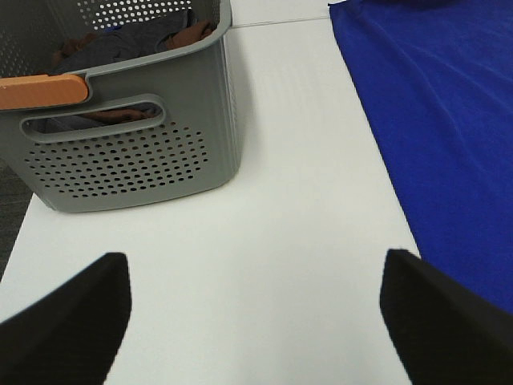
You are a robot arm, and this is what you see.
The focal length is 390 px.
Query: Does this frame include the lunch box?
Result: Nope.
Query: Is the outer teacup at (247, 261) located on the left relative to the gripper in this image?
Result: Not in this picture.
